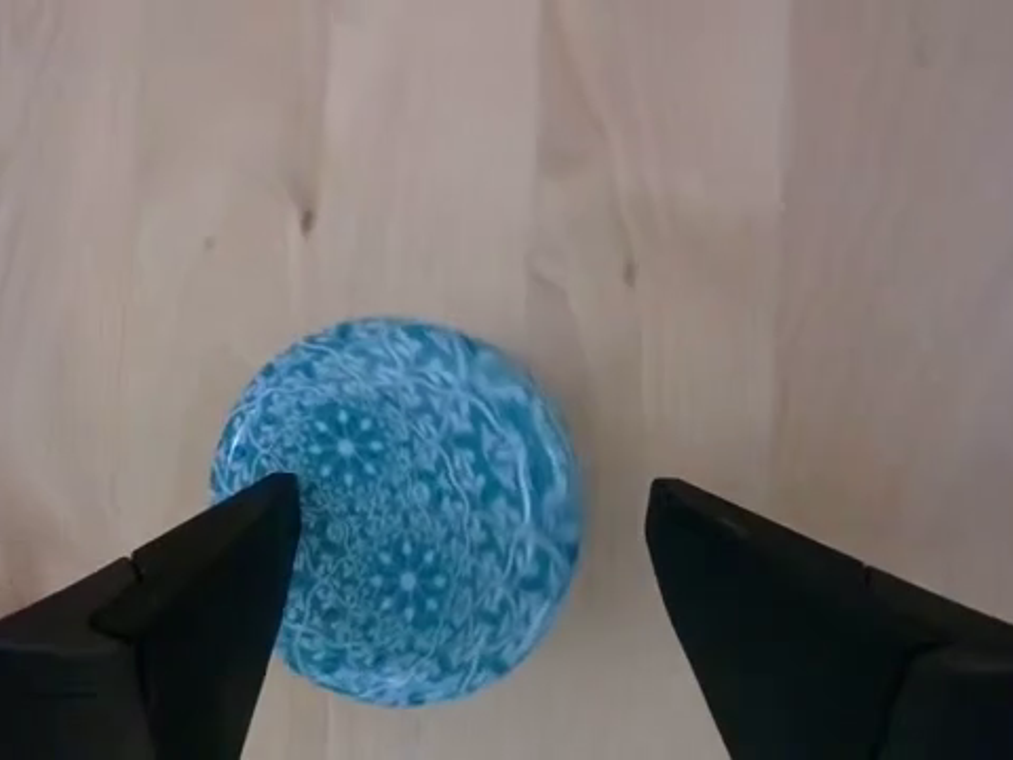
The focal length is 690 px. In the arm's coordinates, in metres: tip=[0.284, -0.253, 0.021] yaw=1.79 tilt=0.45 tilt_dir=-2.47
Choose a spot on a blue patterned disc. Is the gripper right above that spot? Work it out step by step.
Blue patterned disc: at (389, 410)
Spot straight below the gripper: (470, 507)
Error right in the picture: about -0.012 m
Error up in the picture: about 0.015 m
Picture right, in the arm's axes = (cos(yaw), sin(yaw)) = (cos(1.79), sin(1.79)) = (-0.217, 0.976)
Picture up, in the arm's axes = (-sin(yaw), cos(yaw)) = (-0.976, -0.217)
Move = error right * picture right + error up * picture up = -0.012 * (-0.217, 0.976) + 0.015 * (-0.976, -0.217) = (-0.012, -0.015) m
New position = tip + move = (0.284, -0.253) + (-0.012, -0.015) = (0.272, -0.268) m
Distance to move = sqrt((-0.012)^2 + (-0.015)^2) = 0.019 m
Lined up (within 0.02 m)? 0.019 < 0.02, so yes
